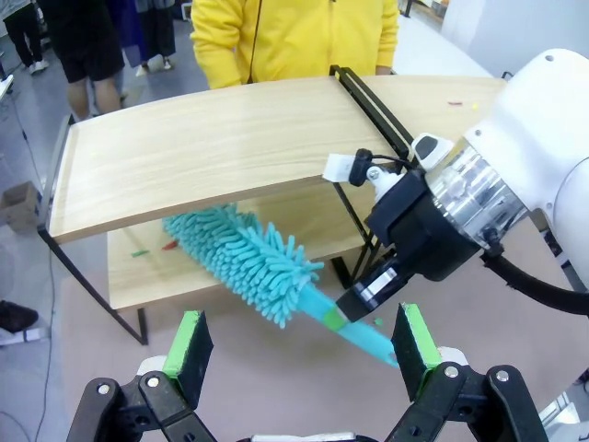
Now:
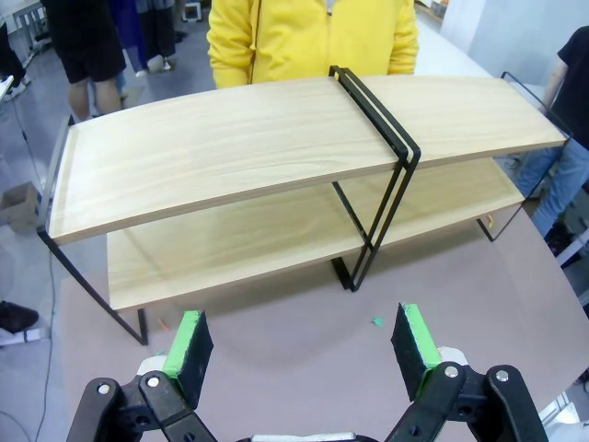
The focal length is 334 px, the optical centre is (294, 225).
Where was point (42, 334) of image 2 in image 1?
[42, 334]
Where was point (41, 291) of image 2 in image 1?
[41, 291]
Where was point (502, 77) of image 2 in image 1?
[503, 77]
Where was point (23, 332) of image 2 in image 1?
[23, 332]
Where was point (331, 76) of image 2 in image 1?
[332, 76]
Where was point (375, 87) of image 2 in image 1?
[375, 86]
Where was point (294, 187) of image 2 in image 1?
[293, 186]
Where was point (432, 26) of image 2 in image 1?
[432, 25]
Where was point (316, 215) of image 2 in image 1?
[316, 215]
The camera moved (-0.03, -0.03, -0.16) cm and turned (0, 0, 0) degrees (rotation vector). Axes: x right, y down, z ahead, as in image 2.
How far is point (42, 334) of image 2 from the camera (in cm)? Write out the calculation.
Match in image 1: (42, 334)
Lens distortion: too large to triangulate
Estimated depth: about 120.5 cm
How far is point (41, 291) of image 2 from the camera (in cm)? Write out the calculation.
Match in image 1: (41, 291)
Lens distortion: too large to triangulate
Estimated depth: about 133.9 cm
